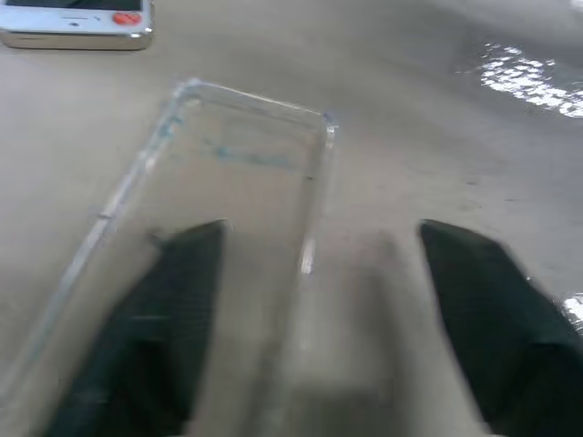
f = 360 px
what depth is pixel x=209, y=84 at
approximately 14.1 cm

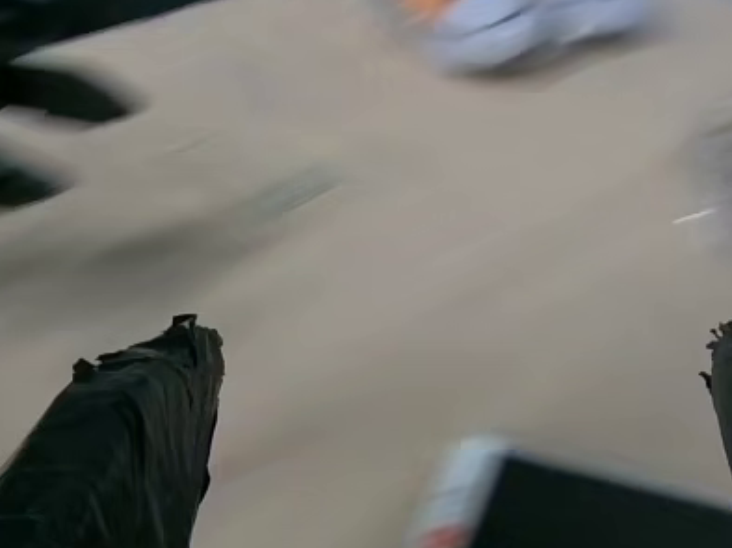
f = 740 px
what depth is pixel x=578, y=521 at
approximately 23.1 cm

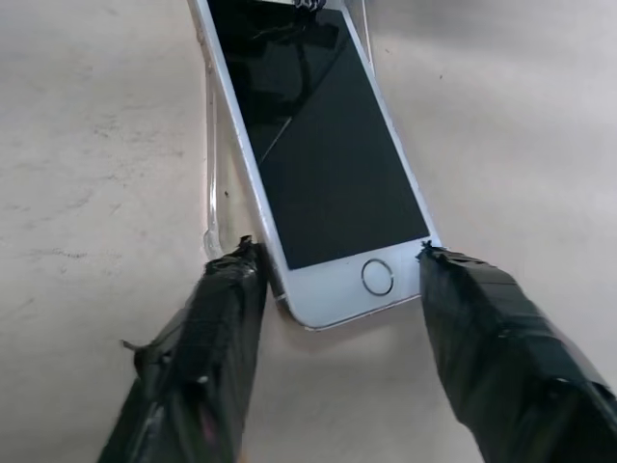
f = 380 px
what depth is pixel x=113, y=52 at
approximately 11.2 cm

